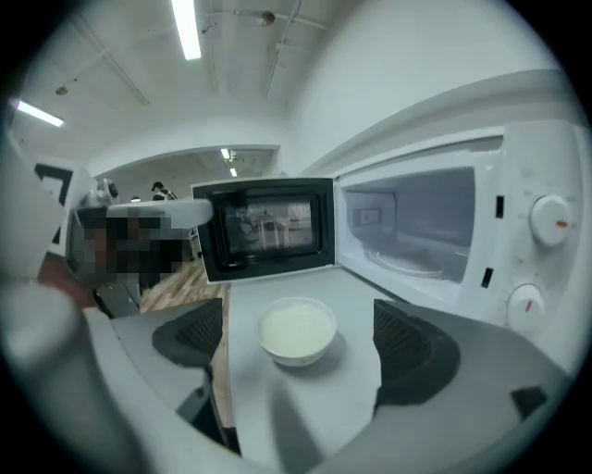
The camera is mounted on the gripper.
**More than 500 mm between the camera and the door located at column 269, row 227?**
no

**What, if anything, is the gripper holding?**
The gripper isn't holding anything.

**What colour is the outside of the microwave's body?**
The microwave's body is white.

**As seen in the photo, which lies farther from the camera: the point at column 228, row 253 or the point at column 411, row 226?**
the point at column 411, row 226

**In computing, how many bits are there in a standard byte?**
A standard byte has eight bits.

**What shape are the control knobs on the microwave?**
The control knobs are round.

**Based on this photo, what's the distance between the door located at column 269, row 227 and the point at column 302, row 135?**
1933 mm

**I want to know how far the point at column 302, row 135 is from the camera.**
1699 mm

